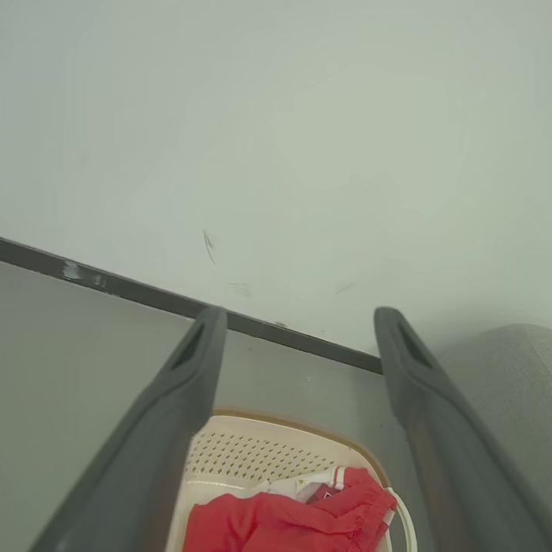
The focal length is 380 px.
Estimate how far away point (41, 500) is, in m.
0.395
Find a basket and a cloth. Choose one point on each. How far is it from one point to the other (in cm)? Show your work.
Basket: pixel (251, 449), depth ≈ 47.3 cm
Cloth: pixel (265, 522), depth ≈ 43.5 cm
Gap across the image ≈ 7.2 cm
Depth gap = 47.3 − 43.5 = 3.8 cm
Straight-line distance = √(gap across the image² + depth gap²) = √(7.2² + 3.8²) = 8.1 cm
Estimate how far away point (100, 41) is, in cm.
42.0
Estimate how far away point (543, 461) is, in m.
0.465
